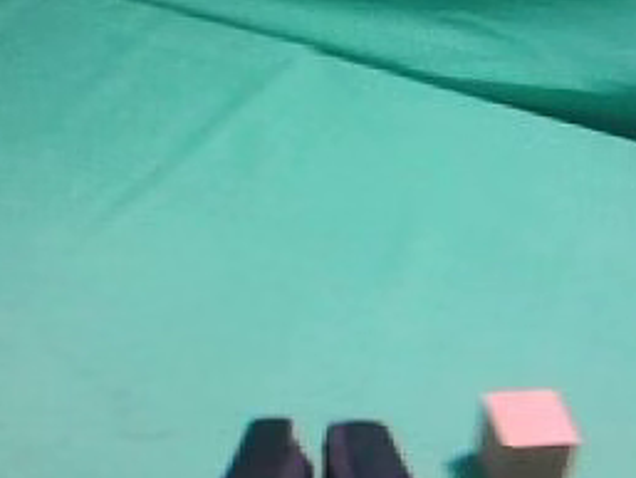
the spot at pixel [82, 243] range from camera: 63.4 cm
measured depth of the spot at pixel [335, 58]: 83.7 cm
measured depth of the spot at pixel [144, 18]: 87.7 cm
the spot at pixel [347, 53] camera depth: 84.1 cm
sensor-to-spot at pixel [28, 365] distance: 55.4 cm
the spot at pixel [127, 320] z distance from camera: 58.5 cm
